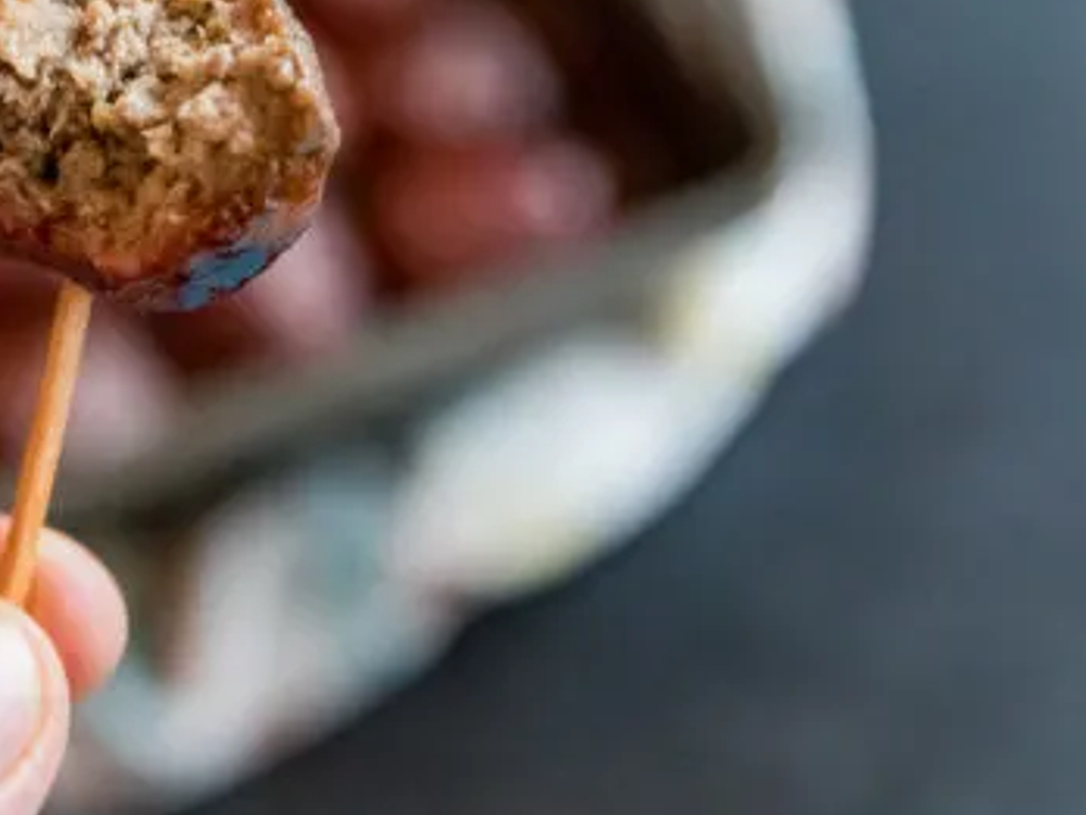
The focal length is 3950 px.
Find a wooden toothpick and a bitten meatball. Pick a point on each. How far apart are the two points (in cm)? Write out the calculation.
Wooden toothpick: at (45, 448), depth ≈ 25.3 cm
Bitten meatball: at (107, 101), depth ≈ 25.6 cm
Offset in the image plane ≈ 2.2 cm
Depth offset = 25.6 − 25.3 = 0.3 cm
Distance = √(offset in the image plane² + depth offset²) = √(2.2² + 0.3²) = 2.2 cm
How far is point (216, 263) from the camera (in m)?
0.255
